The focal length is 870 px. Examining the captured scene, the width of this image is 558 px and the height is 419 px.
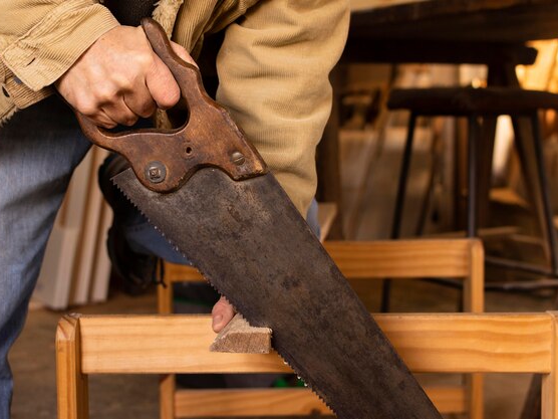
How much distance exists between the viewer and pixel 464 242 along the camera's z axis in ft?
5.72

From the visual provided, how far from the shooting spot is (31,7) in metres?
1.07

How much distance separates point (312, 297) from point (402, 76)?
600 cm

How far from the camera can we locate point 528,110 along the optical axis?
2806 mm

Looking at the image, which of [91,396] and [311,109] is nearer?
[311,109]

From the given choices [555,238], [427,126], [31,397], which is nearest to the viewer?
[31,397]

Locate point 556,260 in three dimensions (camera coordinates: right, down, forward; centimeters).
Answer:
(97, 18, 305)

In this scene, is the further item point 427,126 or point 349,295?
point 427,126

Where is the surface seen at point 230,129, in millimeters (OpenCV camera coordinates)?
(-59, -97, 1045)

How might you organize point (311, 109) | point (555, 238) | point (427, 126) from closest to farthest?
1. point (311, 109)
2. point (555, 238)
3. point (427, 126)

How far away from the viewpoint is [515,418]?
2.18m

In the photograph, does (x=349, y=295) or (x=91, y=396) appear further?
(x=91, y=396)

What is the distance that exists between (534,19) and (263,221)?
4.98 ft

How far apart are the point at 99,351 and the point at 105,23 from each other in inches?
16.1

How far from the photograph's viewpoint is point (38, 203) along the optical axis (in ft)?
4.60

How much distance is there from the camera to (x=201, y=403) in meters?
1.79

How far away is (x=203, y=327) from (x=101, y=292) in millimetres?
2282

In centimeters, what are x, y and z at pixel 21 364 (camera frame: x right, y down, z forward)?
(-78, 47, 263)

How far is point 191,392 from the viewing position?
1.80 metres

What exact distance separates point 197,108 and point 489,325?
449 mm

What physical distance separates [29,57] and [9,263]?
43 cm

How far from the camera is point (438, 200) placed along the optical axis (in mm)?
5083

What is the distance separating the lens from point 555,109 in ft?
9.47
